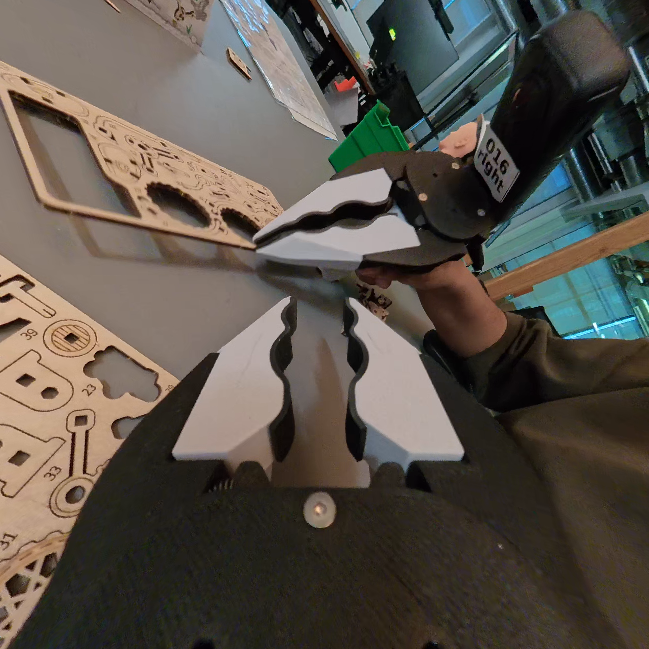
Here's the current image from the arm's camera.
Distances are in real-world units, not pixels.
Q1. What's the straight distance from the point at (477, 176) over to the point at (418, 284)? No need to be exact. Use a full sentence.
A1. The actual distance between the point at (477, 176) and the point at (418, 284) is close to 10 centimeters.

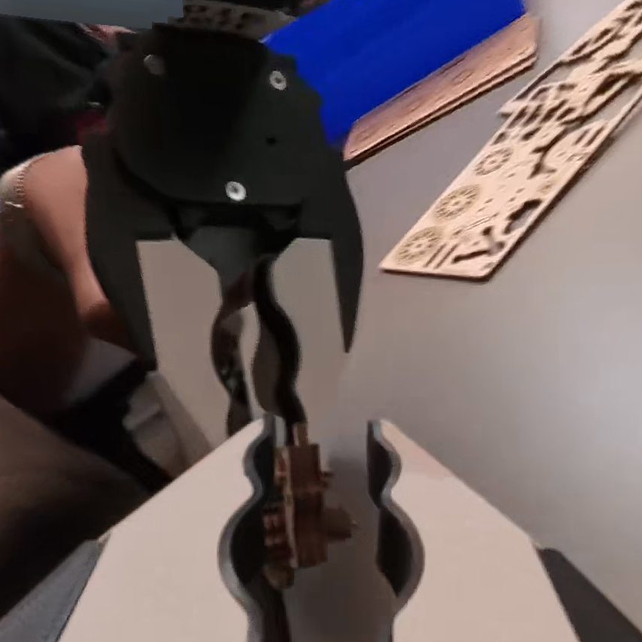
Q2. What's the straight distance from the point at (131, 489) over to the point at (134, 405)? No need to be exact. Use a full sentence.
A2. The actual distance between the point at (131, 489) and the point at (134, 405) is close to 12 centimeters.

